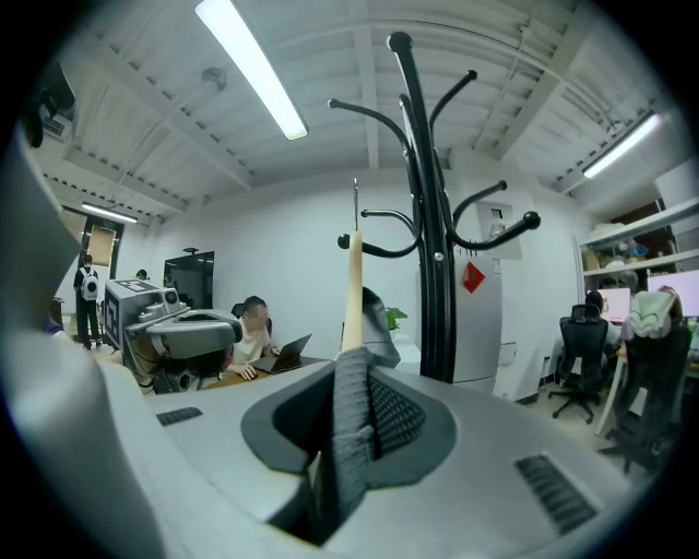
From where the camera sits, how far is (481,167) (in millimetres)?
1292

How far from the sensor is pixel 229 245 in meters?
1.911

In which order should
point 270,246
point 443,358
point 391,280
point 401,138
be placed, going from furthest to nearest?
point 270,246, point 391,280, point 401,138, point 443,358

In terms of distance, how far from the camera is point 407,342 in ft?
2.800

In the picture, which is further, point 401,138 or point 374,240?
point 374,240

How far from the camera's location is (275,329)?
1.708 meters

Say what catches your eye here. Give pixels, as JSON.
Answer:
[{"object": "hanger", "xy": [353, 289]}]

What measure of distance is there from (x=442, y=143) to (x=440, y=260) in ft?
6.824

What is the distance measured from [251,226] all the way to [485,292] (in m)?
2.478

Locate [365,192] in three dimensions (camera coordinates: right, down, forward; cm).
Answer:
(13.3, -94.8, 166.0)

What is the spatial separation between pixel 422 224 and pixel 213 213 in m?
3.096

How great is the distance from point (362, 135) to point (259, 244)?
167.7 cm

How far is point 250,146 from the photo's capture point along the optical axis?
1.391 metres

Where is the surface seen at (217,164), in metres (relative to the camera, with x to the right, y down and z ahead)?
(-1.572, -1.352, 1.362)

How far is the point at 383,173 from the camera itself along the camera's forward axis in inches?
64.99

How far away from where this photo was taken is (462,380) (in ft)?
2.838

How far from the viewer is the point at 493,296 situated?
2.893ft

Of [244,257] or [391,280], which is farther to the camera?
[244,257]
